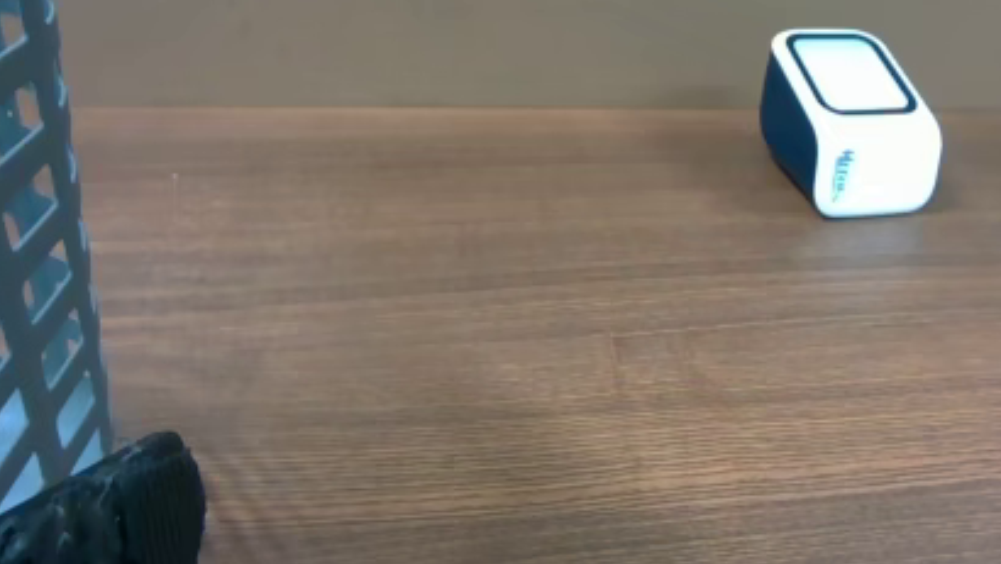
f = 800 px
**How wide does the white barcode scanner measure?
A. 5.5 centimeters
B. 24.2 centimeters
C. 11.6 centimeters**
C. 11.6 centimeters

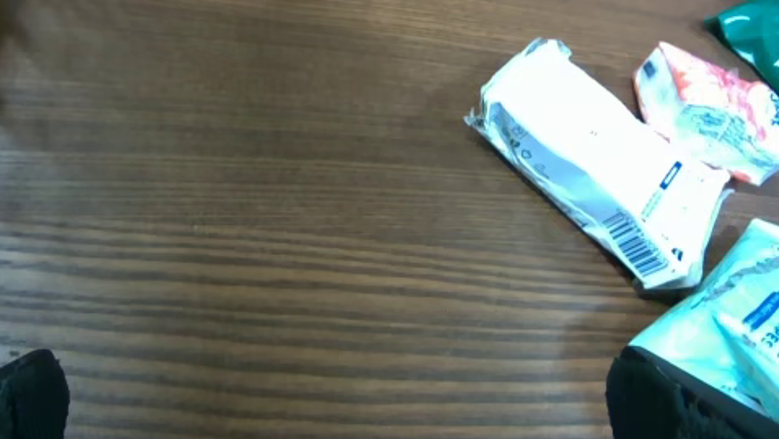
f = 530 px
**How wide does the white packet at [634, 190] measure?
A. 10.4 centimeters
B. 5.9 centimeters**
B. 5.9 centimeters

